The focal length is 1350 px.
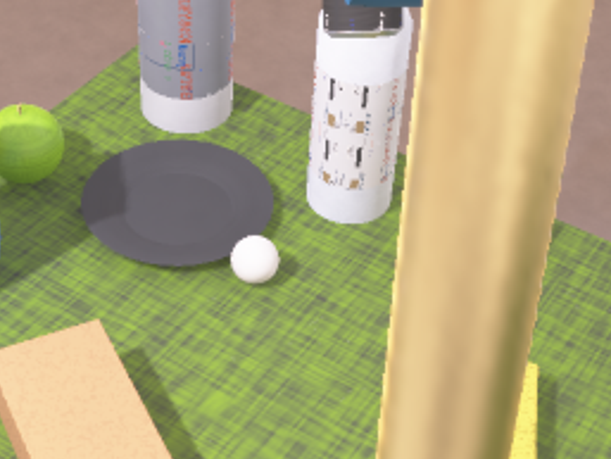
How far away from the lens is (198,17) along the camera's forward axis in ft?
3.910

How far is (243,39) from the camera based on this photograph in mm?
2948

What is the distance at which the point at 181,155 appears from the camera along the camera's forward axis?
123.4cm

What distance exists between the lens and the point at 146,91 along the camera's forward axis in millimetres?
1266

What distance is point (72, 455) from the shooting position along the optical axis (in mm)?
921

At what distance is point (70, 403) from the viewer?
0.955m

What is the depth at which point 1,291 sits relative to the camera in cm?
110.8

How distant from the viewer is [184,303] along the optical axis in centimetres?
111.0

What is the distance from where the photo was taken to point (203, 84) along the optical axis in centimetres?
124.2
